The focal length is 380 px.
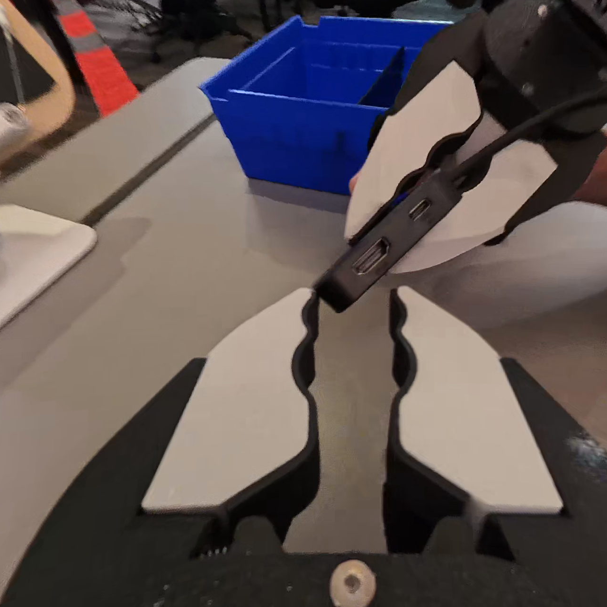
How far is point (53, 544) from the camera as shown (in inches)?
2.42

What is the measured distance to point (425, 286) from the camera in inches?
12.65

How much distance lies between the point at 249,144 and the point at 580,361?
0.372m

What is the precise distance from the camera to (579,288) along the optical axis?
28.9cm

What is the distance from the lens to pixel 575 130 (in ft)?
0.515

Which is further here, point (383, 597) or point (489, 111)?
point (489, 111)

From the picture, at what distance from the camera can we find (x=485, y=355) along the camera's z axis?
0.291 ft

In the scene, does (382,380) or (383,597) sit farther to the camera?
(382,380)

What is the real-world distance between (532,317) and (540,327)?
0.011m

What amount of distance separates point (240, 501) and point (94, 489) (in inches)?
0.99

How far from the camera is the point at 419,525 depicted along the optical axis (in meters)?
0.207

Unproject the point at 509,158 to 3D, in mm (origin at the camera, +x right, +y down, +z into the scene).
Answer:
(91, -63, 159)

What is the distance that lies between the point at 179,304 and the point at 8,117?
0.589 ft

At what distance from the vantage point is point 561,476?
0.194ft

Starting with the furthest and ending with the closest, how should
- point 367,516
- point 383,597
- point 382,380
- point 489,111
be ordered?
point 382,380
point 367,516
point 489,111
point 383,597

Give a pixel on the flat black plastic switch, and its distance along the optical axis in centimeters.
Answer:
(376,245), 12.6 centimeters

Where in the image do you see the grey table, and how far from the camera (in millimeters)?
[179,241], 418 millimeters

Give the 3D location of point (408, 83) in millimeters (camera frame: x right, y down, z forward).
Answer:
(47, -95, 165)

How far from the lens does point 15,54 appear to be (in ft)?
1.130
